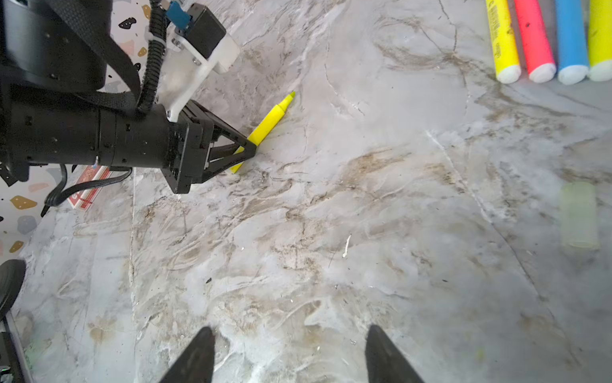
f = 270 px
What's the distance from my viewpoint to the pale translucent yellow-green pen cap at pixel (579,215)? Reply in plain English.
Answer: I'd estimate 179mm.
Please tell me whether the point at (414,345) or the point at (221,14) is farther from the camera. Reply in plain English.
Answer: The more distant is the point at (221,14).
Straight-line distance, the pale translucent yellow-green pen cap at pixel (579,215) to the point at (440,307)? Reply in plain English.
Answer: ~99mm
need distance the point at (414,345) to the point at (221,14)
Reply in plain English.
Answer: Roughly 599mm in a straight line.
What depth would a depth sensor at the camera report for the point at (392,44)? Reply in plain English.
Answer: I'd estimate 300mm.
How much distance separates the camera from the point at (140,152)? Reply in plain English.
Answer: Looks like 221mm.
